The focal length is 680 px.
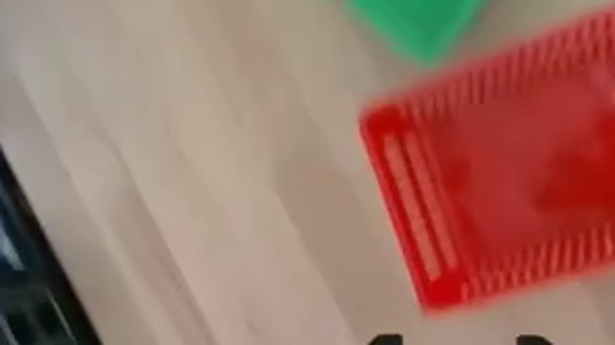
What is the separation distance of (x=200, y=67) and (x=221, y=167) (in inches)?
2.59

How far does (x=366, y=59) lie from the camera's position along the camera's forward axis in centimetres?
40.1

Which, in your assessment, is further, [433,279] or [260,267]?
[260,267]

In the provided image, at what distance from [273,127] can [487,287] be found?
0.577 feet

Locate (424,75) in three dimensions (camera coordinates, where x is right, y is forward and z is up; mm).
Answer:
(68, 384, 55)

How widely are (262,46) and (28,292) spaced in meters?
0.248

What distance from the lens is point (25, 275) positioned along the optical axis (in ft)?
1.687

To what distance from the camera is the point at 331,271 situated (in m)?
0.420

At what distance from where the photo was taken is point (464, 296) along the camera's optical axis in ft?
1.073

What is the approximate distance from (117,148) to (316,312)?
0.612 ft

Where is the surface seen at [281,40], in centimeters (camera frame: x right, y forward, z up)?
(-1.4, 42.8, 8.0)

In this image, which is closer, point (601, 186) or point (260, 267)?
point (601, 186)

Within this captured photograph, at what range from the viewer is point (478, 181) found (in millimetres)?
367

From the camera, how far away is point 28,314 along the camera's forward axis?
1.627ft

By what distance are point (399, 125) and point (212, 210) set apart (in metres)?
0.166

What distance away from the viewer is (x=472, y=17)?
36.7 cm

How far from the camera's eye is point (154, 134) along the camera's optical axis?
0.480 meters

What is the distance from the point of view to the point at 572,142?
0.344 m

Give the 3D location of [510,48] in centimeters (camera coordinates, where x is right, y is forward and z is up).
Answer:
(11.0, 35.9, 6.7)

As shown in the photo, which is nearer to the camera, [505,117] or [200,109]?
[505,117]

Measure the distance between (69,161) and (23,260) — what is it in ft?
0.268
